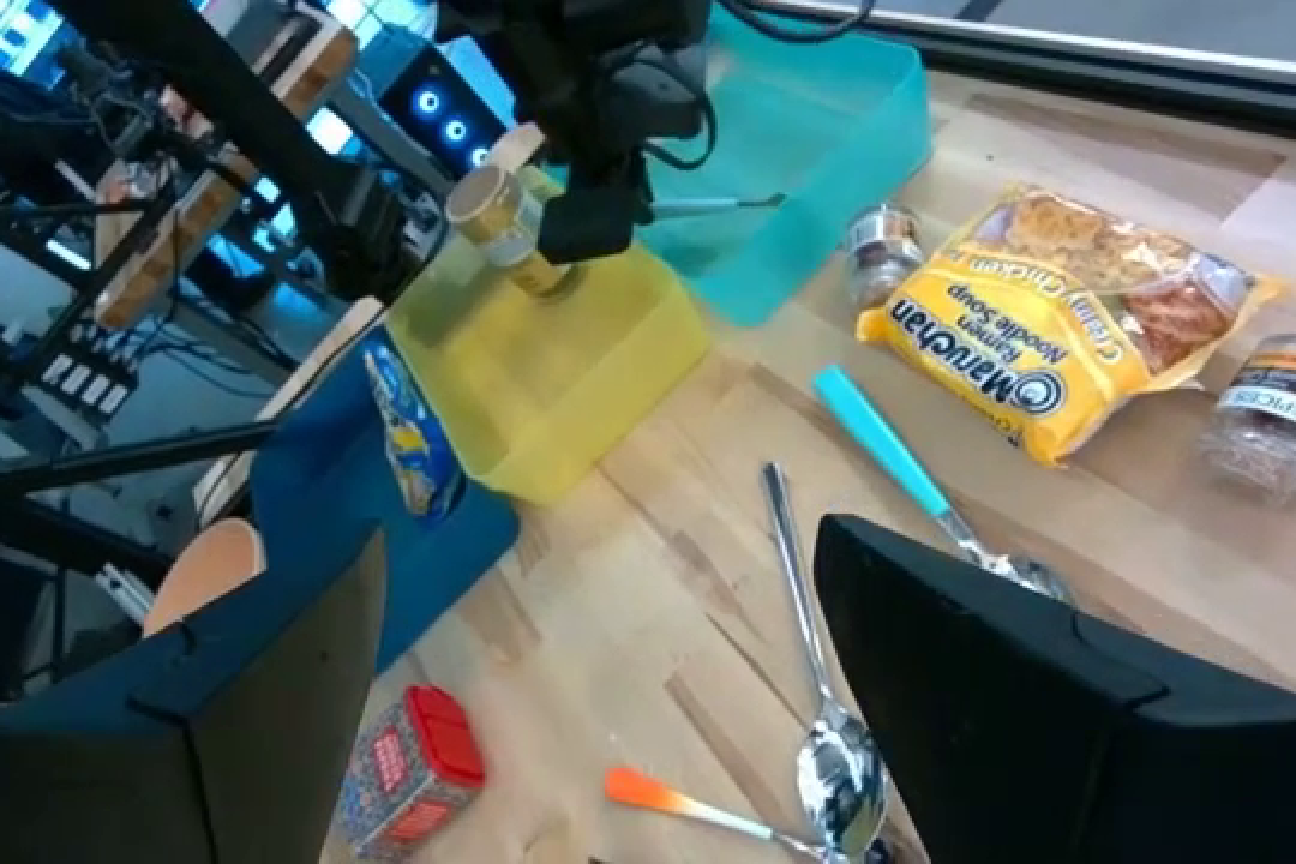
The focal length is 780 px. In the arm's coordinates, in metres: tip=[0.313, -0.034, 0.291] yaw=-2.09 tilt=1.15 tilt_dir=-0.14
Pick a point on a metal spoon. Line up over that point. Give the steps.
Metal spoon: pixel (843, 781)
Where the gripper would land: (1083, 846)
Gap right in the image ≈ -0.077 m
Gap up in the image ≈ 0.031 m
Image right, in the arm's axes = (cos(yaw), sin(yaw)) = (cos(-2.09), sin(-2.09)) = (-0.496, -0.868)
Image up, in the arm's axes = (-sin(yaw), cos(yaw)) = (0.868, -0.496)
Move = gap right · image right + gap up · image up = -0.077 · (-0.496, -0.868) + 0.031 · (0.868, -0.496) = (0.065, 0.051) m
New position = tip + move = (0.313, -0.034) + (0.065, 0.051) = (0.378, 0.017) m
Distance to move = √(0.065² + 0.051²) = 0.083 m
Already lined up (within 0.02 m)? 0.083 ≥ 0.02, so no
